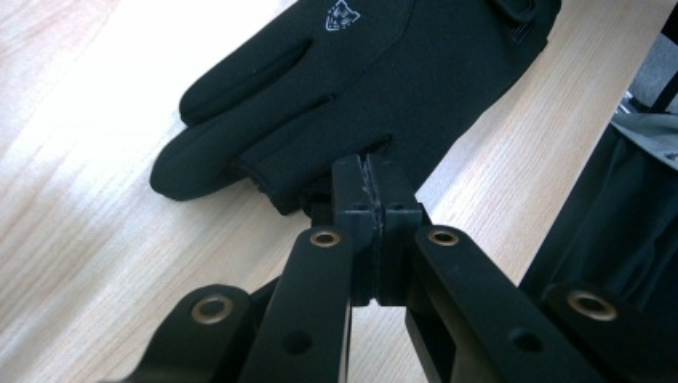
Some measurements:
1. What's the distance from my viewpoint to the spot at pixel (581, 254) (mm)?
221 millimetres
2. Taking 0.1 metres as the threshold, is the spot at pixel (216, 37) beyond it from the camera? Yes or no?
yes
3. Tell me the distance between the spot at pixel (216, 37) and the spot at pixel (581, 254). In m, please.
0.252 metres
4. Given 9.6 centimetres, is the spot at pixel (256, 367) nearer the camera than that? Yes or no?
yes
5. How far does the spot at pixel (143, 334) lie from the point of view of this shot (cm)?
14.6 centimetres
